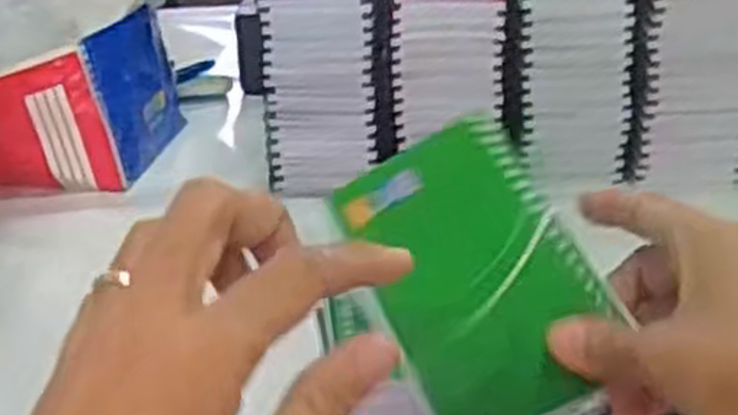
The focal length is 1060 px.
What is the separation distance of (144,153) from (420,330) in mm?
556

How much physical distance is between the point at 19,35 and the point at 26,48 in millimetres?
12

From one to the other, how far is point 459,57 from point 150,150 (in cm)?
29.2

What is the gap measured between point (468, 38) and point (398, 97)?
0.072m

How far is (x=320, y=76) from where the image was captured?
832mm

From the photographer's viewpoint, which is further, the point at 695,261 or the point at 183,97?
the point at 183,97

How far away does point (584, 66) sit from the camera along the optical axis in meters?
0.844

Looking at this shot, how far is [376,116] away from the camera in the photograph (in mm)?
842

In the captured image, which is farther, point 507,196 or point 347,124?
point 347,124

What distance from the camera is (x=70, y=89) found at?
84.9 centimetres

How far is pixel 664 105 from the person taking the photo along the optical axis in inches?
33.49

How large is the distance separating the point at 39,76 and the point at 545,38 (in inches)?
15.91

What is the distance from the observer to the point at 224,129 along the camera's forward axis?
104.1 centimetres

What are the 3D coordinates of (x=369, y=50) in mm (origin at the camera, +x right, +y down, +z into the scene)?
(1, -122, 820)

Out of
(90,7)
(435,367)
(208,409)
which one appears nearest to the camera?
(208,409)

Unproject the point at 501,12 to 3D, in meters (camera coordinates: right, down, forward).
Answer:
(0.100, -0.147, 0.800)

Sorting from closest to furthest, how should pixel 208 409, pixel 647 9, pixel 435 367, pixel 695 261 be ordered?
pixel 208 409, pixel 695 261, pixel 435 367, pixel 647 9

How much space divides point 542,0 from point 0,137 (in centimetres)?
44.5

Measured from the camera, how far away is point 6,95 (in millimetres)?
831

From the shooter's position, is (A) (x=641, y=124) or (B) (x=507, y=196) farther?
(A) (x=641, y=124)

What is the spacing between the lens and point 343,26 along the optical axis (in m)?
0.812

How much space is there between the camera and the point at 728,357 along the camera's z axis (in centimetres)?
31.4

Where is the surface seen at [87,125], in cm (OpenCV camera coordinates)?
(-23.2, -6.8, 86.4)
